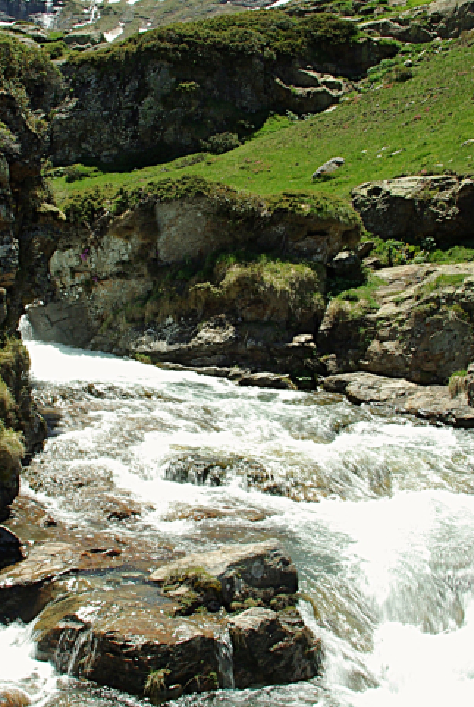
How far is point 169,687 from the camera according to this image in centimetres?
1017

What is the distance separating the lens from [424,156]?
3283 cm

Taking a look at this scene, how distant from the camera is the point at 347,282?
2836cm

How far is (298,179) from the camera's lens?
35015mm

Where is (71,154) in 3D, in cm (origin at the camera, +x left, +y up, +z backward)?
(986, 1182, -4482)

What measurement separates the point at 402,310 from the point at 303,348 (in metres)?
3.70

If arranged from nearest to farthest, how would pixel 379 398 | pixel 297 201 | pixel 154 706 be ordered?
pixel 154 706
pixel 379 398
pixel 297 201

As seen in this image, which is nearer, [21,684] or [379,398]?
[21,684]

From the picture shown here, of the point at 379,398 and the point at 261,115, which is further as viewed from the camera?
the point at 261,115

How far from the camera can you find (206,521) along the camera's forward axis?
15462mm

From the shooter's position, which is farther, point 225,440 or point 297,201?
point 297,201

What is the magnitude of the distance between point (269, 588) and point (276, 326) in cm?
1667

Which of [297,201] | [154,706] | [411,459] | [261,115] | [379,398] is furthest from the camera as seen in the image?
[261,115]

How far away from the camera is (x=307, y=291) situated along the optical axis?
27.9 m

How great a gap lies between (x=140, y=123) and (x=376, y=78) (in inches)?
581

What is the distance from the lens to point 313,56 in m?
50.1

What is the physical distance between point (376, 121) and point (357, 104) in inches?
162

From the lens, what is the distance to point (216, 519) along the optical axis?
15.6m

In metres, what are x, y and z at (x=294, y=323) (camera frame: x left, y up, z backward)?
(-2.01, 1.10, -27.68)

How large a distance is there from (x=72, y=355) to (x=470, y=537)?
63.0 ft

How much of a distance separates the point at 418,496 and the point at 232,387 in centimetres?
998

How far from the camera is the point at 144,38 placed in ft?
152

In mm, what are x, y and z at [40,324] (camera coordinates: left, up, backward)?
(8685, 1282, -33403)
